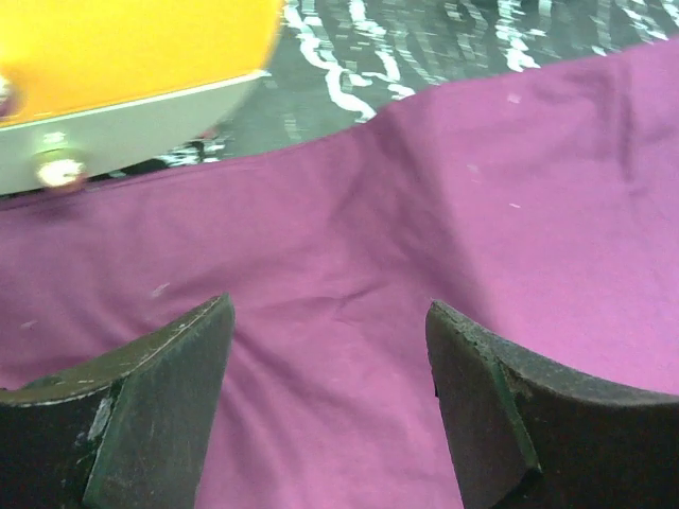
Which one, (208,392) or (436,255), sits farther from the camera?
(436,255)

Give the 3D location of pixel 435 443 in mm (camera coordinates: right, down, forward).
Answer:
(74, 133, 294)

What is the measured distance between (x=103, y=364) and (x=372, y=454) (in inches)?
9.42

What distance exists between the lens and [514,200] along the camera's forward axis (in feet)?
0.914

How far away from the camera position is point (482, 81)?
273mm

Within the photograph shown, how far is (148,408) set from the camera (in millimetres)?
84

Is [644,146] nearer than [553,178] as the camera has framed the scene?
No

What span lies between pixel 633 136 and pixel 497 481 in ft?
1.066

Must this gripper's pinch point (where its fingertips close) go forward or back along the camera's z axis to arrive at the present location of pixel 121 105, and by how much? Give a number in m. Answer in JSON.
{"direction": "forward", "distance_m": 0.041}

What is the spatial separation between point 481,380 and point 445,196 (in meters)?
0.196

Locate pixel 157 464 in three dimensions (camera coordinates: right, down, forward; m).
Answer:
(-0.037, 0.045, 0.088)

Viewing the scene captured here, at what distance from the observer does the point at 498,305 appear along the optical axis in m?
0.264

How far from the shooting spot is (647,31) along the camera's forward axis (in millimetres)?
409

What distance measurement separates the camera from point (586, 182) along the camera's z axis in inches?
11.85

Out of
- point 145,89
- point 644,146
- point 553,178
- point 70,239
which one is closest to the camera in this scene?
point 145,89

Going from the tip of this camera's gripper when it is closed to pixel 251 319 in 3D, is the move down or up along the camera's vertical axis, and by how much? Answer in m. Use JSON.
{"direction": "down", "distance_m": 0.023}

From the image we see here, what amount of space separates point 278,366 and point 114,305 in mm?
111

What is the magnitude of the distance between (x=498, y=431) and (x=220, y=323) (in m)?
0.089

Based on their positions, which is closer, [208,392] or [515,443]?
[515,443]

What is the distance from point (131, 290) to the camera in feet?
0.865

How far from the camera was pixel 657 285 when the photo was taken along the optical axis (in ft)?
1.045

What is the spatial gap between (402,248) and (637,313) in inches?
7.22

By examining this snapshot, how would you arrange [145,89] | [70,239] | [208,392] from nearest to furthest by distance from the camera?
1. [208,392]
2. [145,89]
3. [70,239]

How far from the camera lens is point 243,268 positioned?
0.282 m

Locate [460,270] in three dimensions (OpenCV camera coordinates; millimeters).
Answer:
(85, 9, 273)

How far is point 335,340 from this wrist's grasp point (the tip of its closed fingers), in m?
0.146

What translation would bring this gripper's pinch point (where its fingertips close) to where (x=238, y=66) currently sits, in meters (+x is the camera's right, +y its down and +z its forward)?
(-0.043, -0.111, 0.049)
